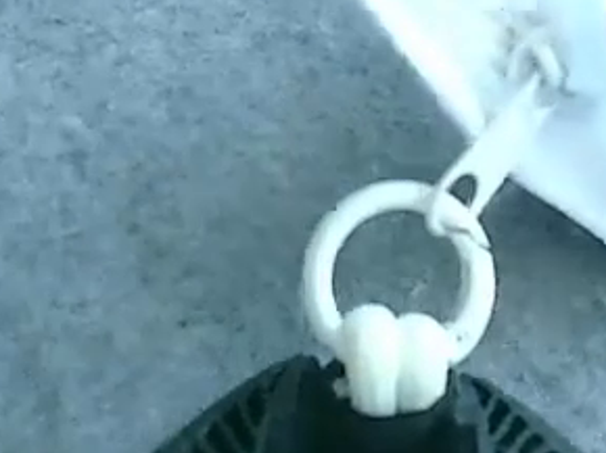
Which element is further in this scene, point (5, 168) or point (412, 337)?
point (5, 168)

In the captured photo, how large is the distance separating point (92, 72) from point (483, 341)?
14.5cm

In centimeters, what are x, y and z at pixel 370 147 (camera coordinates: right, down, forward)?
(2.1, -2.5, 29.4)

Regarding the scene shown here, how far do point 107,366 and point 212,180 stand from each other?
0.07 metres

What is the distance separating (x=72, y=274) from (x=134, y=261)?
1.6 cm

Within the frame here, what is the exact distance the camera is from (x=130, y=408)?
9.04 inches

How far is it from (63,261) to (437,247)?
0.332 feet

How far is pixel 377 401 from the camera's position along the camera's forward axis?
11.4cm

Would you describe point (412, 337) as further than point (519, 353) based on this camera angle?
No

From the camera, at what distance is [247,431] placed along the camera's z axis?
0.11m

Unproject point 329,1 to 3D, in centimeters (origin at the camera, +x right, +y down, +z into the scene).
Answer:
(0.9, -8.1, 33.9)

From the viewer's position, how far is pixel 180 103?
29.5cm

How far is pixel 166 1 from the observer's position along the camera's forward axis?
1.071 feet

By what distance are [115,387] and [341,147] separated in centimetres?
10.3

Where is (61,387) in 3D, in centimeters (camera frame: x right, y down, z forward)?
(-5.6, 3.8, 23.1)

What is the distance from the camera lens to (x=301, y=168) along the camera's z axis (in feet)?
0.93

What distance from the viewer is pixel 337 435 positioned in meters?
0.12

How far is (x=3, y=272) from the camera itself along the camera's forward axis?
0.819 ft

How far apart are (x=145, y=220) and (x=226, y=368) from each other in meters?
0.05

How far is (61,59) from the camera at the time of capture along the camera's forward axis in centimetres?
30.1
